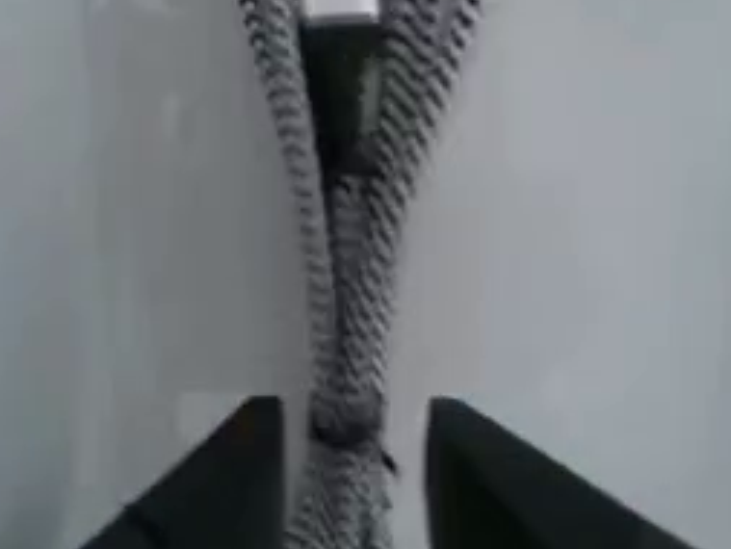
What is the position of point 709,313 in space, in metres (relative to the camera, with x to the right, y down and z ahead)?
(0.050, 0.006, 0.144)

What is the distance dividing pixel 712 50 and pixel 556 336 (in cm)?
4.5

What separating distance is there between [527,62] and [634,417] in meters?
0.056

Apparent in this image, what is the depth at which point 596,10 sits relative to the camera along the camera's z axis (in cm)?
13.0

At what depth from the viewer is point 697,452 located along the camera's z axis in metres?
0.149

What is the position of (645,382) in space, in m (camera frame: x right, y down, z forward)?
(0.041, 0.016, 0.144)

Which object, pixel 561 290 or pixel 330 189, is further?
pixel 561 290

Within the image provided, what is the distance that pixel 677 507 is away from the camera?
5.91 inches

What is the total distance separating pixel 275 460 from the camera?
0.089 metres

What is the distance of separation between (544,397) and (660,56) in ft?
0.166

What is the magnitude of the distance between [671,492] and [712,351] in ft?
0.076

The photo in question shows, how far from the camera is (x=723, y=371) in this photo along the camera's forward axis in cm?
14.6

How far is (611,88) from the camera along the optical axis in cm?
13.2

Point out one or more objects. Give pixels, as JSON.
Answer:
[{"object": "black-and-white braided USB cable", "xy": [339, 180]}]

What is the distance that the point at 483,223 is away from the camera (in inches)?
5.22

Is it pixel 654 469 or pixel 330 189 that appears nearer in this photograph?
pixel 330 189

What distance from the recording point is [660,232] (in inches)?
5.46
